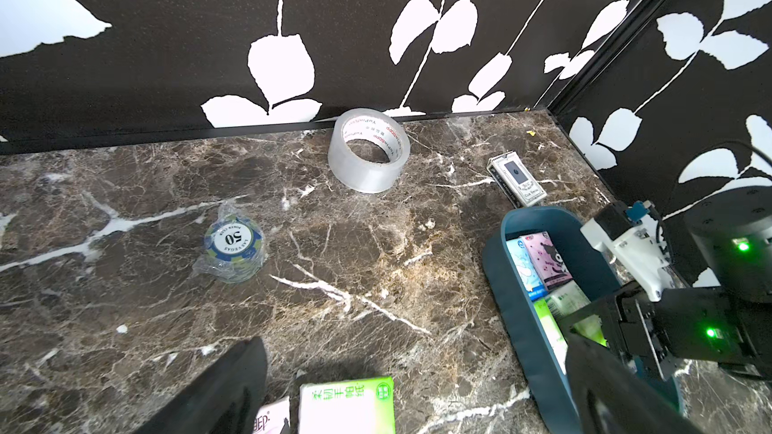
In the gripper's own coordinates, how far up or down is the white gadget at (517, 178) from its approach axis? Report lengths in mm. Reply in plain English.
You'd move 131 mm down.

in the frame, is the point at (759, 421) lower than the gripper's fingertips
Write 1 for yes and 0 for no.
1.

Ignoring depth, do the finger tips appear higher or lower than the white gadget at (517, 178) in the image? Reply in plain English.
In the image, the finger tips appear lower than the white gadget at (517, 178).

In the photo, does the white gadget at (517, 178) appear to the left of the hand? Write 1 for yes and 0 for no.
0

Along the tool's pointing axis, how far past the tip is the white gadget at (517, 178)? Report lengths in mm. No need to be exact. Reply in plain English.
Looks like 385 mm.

